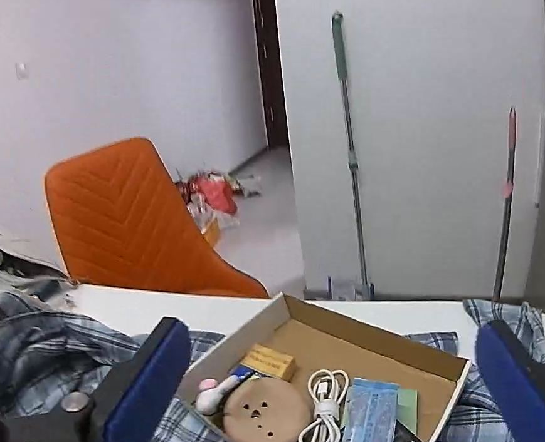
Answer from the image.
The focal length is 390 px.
(1) What's the distance to the surface at 379,253 from the camera position?
Solution: Roughly 1.51 m.
(2) Looking at this photo, what's the depth of the surface at 275,308?
Solution: 0.46 m from the camera.
(3) Camera-to-surface at 454,285 range?
Solution: About 1.45 m from the camera.
(4) How far from the camera would you say the surface at 132,74 is?
Solution: About 2.34 m.
(5) Tell me the distance between the surface at 275,308 and the surface at 293,198.
Solution: roughly 2.54 m
